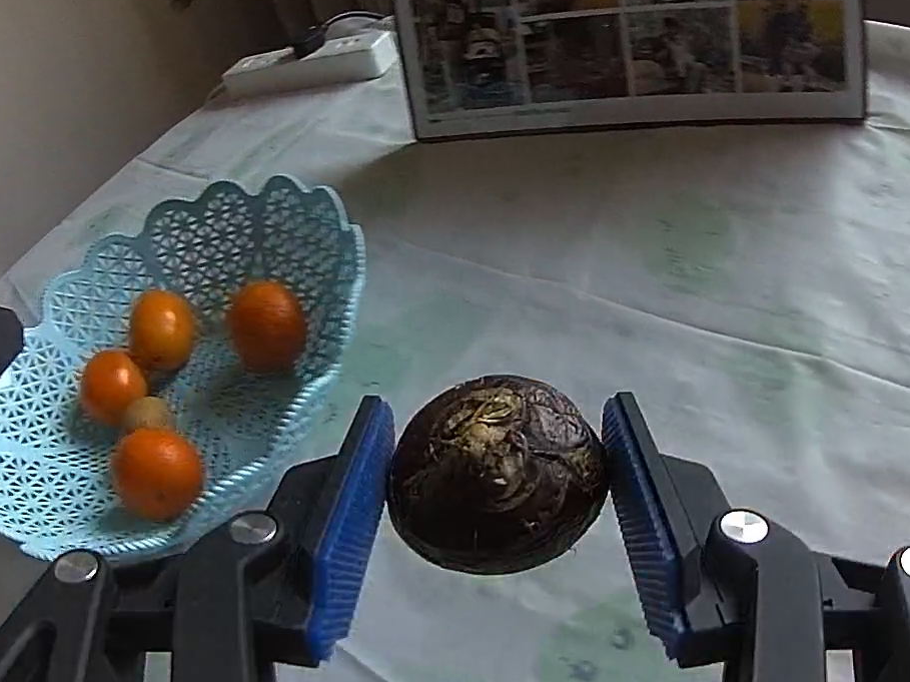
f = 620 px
Query: Drag the clipped photo board near (673, 6) horizontally toward the nearest side edge of the frame. Which of its sides is at the back, left or right?
Result: left
Query: To tow the clipped photo board near (673, 6) closer to the centre of the photo, which side of it should the rope be tied to, left or right?
Result: left
Query: Is it false that the dark wrinkled fruit near (495, 485) is bigger than the clipped photo board near (673, 6) in real life?
Result: yes
